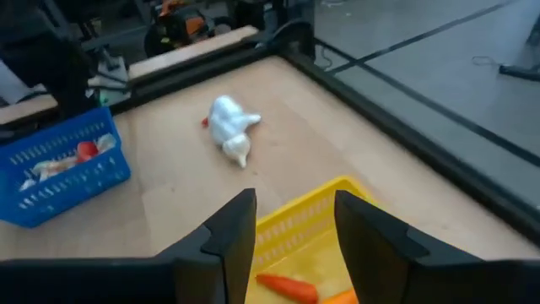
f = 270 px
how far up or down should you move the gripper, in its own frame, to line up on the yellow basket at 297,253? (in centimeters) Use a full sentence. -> The up/down move of the end effector in its own frame that lines it up with the yellow basket at 297,253 is 11.7 cm down.
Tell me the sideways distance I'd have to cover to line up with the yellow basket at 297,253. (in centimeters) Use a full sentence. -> I need to move sideways to line up with the yellow basket at 297,253, and the move is 1.4 cm to the right.
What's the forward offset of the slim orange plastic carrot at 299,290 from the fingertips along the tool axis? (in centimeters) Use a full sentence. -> Counting only the direction the gripper points, the slim orange plastic carrot at 299,290 is ahead of the jaw tips by 7.2 cm.
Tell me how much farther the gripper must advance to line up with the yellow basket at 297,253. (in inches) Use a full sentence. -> To be level with the yellow basket at 297,253, the gripper must still advance 4.2 in.
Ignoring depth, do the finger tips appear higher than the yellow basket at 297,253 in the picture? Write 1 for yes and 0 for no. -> 1.
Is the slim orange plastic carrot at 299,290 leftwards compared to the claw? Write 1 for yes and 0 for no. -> 0
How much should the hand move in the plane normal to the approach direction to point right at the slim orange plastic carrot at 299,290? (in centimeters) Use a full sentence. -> The alignment correction needed for the slim orange plastic carrot at 299,290 in the gripper's own frame is 1.2 cm to the right and 12.6 cm down.
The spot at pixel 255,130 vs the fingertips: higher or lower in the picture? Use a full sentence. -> The spot at pixel 255,130 is higher in the picture.
